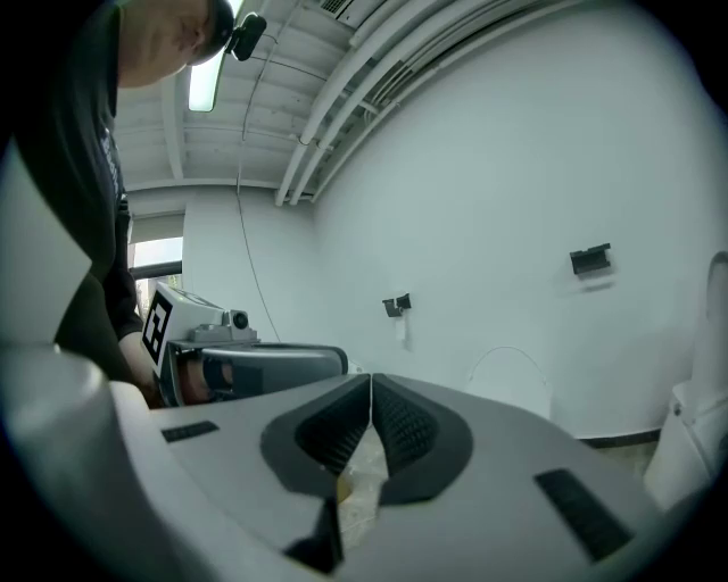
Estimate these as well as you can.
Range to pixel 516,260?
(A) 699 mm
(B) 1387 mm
(A)
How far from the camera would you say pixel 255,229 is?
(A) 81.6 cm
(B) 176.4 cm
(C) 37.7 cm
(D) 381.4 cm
(B)
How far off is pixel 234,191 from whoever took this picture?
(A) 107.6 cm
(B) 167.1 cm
(B)
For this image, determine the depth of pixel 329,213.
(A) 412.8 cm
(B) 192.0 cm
(B)
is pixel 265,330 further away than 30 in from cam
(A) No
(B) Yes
(B)
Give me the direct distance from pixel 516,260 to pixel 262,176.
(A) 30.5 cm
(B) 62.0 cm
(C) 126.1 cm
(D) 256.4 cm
(D)
